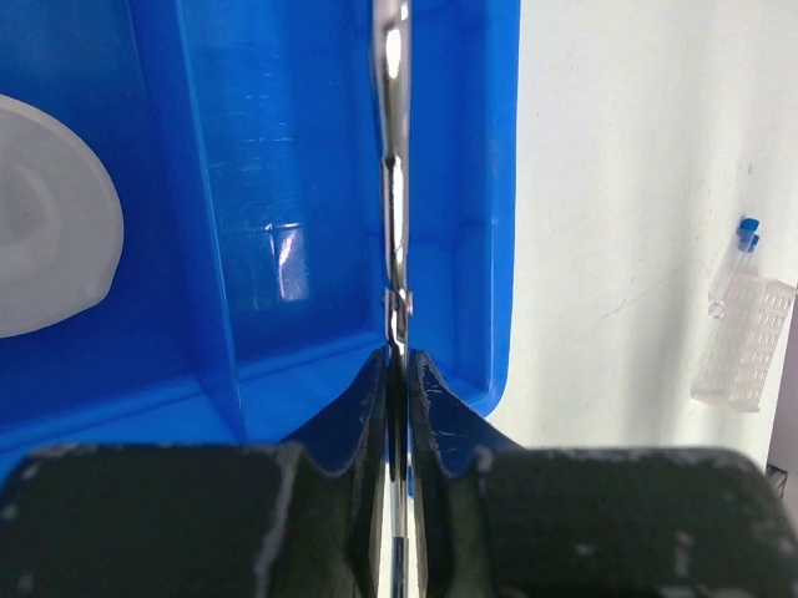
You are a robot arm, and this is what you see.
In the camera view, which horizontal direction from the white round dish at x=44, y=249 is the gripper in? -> right
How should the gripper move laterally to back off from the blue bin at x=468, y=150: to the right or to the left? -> left
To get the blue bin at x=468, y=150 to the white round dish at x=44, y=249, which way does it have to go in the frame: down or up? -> down
